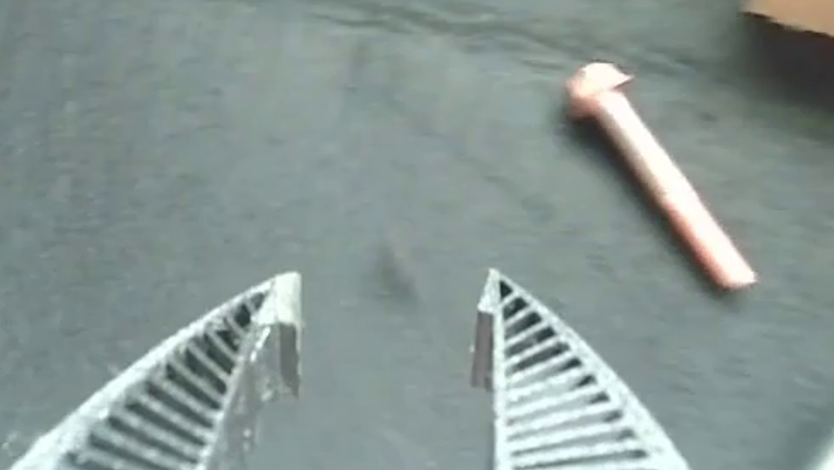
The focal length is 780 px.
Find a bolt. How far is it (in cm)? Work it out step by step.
Location: (658, 175)
Endpoints: (584, 67), (722, 287)
Apparent size = √((722 - 584)² + (287 - 67)²) = 260 px
Physical size ≈ 7.3 cm
Depth = focal length × physical size / apparent size = 780 × 7.3 / 260 = 21.9 cm
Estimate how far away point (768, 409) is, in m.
0.21
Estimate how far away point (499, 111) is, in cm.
23.1
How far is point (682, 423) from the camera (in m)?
0.21
